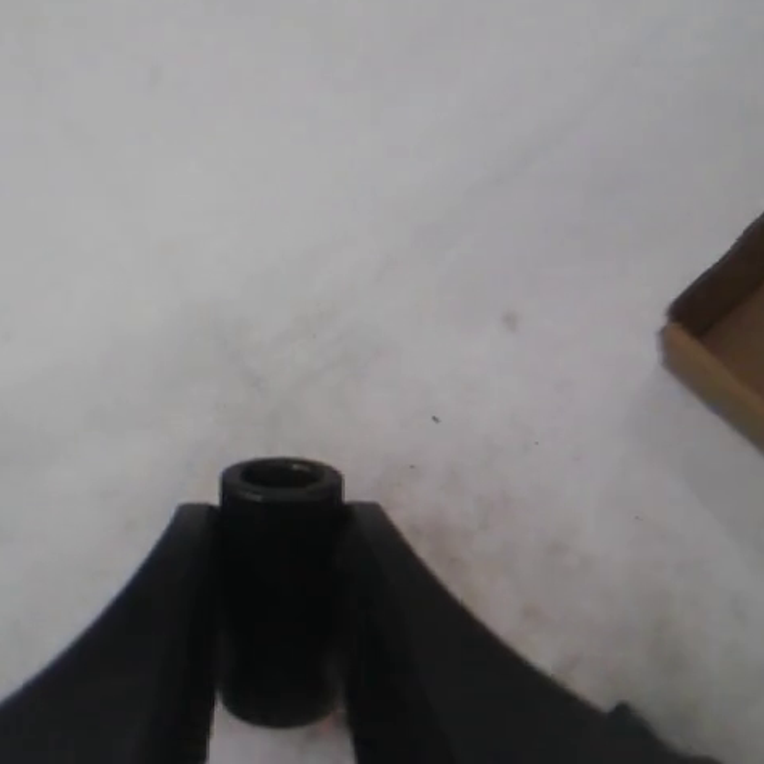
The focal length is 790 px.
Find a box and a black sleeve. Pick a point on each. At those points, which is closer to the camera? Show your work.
Box: pixel (730, 352), depth ≈ 33.5 cm
Black sleeve: pixel (281, 611), depth ≈ 10.4 cm
Depths: 10.4 < 33.5
Closer to the camera: black sleeve
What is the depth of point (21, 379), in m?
0.47
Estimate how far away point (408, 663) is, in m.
0.08
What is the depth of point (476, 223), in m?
0.41
